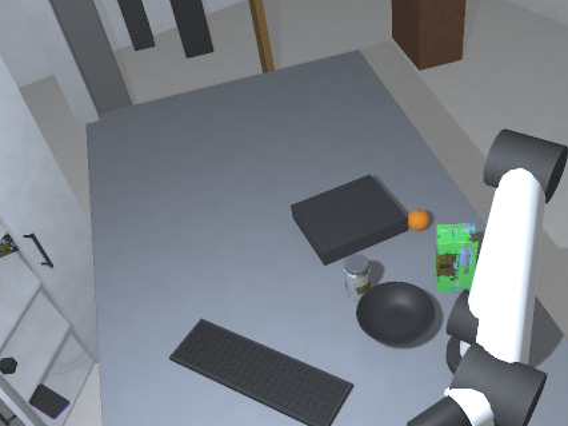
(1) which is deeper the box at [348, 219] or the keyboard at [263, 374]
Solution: The box
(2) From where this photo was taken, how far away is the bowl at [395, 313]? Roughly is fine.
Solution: About 5 feet
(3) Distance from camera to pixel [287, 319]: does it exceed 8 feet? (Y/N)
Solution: N
